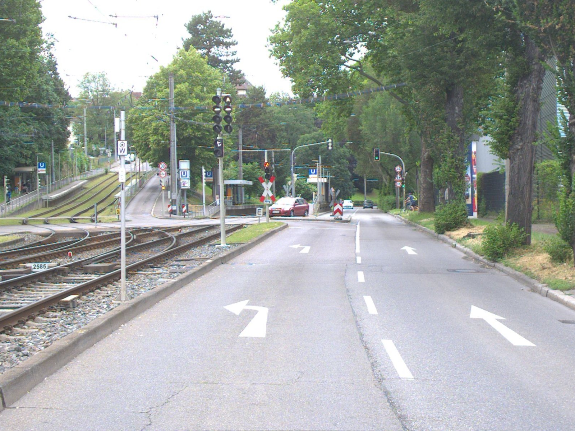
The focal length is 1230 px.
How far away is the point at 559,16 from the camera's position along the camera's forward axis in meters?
21.9

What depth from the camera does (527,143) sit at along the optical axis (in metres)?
28.3

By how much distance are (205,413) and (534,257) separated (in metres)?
19.5

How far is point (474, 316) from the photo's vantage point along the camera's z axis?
56.6 feet

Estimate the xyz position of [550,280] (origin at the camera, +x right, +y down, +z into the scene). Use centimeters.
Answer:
(479, 118, 2247)

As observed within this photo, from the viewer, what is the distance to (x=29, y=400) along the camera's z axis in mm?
9020

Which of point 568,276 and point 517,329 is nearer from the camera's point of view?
point 517,329

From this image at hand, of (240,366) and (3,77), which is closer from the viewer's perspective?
(240,366)

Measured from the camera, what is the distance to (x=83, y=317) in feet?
52.3

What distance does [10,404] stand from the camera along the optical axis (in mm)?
8584

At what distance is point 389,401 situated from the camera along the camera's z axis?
31.3 ft

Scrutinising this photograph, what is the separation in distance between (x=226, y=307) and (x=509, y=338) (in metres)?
4.61

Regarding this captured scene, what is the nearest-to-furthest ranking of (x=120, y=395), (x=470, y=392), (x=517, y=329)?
(x=120, y=395)
(x=470, y=392)
(x=517, y=329)

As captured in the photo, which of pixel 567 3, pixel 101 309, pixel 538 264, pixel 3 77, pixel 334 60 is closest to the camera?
pixel 101 309

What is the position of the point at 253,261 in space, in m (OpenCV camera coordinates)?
(-0.84, 1.12, 30.33)

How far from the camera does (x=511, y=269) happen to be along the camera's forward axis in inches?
1054

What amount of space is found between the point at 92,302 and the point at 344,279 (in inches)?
262

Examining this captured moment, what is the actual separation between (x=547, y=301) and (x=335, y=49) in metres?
47.0

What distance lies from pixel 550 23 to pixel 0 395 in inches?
604

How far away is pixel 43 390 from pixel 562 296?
12078mm

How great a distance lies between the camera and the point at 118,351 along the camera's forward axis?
12.3 metres

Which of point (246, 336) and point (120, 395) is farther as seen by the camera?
point (246, 336)

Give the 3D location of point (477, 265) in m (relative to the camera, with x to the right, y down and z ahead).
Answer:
(4.59, 1.19, 29.75)
